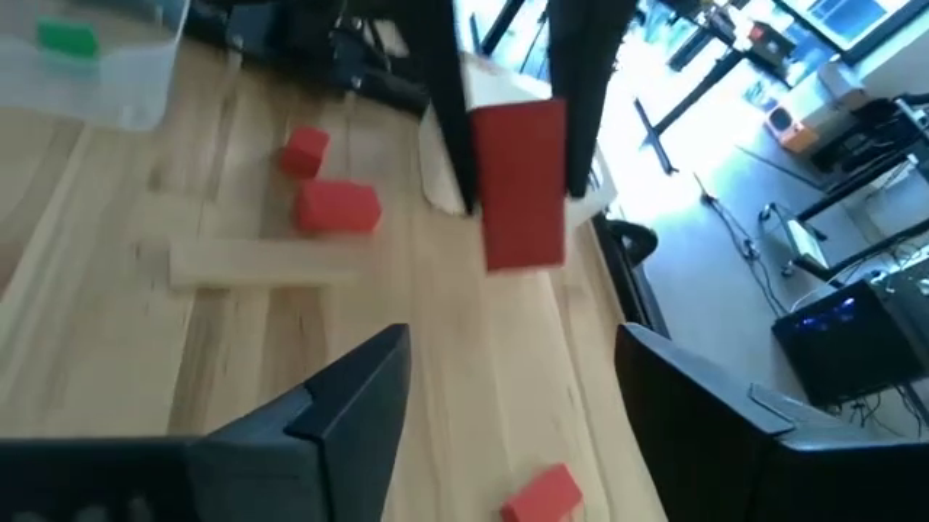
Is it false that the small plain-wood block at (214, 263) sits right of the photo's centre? yes
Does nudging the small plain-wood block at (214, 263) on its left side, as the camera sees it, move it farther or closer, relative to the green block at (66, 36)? farther
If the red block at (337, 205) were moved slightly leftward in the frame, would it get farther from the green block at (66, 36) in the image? no
